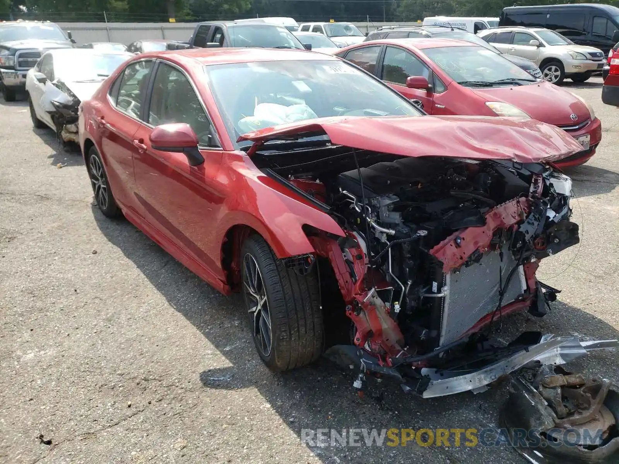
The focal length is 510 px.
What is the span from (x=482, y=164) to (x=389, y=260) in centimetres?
99

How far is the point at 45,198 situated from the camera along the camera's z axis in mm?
6051

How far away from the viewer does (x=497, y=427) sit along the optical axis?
2.55m

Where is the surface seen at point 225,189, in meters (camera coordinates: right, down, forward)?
(-0.48, -0.24, 2.96)

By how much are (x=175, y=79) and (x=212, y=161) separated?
3.27ft

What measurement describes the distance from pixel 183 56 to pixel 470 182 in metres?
2.33

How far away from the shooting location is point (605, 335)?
3234 millimetres

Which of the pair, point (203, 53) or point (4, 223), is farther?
point (4, 223)

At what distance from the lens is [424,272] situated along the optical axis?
2.54 m

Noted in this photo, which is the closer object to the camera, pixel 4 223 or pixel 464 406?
pixel 464 406

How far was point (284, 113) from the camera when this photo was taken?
3355 millimetres

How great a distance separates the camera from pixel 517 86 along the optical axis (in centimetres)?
682

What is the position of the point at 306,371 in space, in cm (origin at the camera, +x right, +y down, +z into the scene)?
(-2, 81, 301)

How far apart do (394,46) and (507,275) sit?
17.1 ft

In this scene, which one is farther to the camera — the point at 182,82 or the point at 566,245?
the point at 182,82

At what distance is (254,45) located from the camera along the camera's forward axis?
392 inches

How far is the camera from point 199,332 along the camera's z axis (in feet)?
11.3

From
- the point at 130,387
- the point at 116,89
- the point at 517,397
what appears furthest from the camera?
the point at 116,89

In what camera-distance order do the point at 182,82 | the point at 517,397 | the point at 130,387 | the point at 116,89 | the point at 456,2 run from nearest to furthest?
1. the point at 517,397
2. the point at 130,387
3. the point at 182,82
4. the point at 116,89
5. the point at 456,2

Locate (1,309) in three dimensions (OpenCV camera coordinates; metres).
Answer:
(-2.24, 0.56, 3.75)

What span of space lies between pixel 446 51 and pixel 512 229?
5.15 m

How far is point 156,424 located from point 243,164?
57.9 inches

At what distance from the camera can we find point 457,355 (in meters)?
2.66
